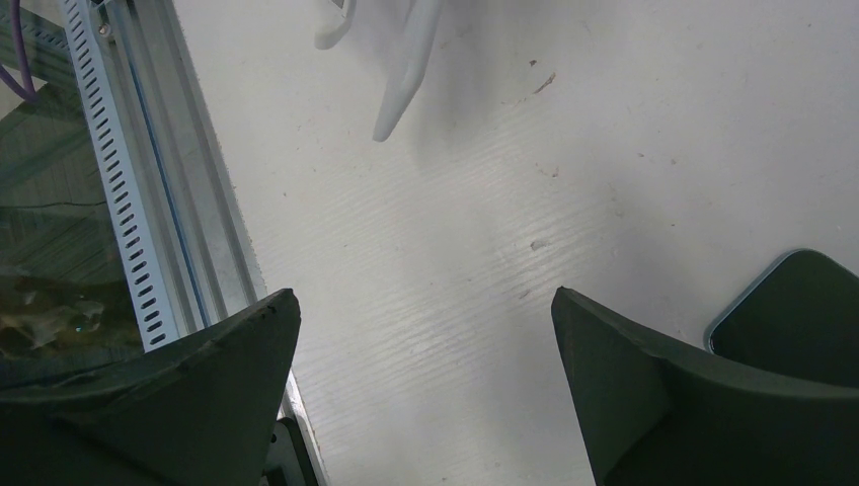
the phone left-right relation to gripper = right
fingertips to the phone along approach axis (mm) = 25
